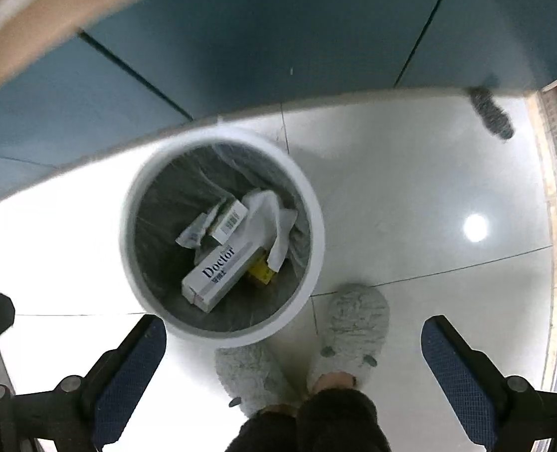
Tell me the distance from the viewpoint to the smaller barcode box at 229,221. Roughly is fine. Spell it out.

seventeen inches

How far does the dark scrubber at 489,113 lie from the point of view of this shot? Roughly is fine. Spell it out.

twenty inches

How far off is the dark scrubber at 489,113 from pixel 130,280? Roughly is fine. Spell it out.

twenty-eight inches

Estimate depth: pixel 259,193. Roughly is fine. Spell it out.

seventeen inches

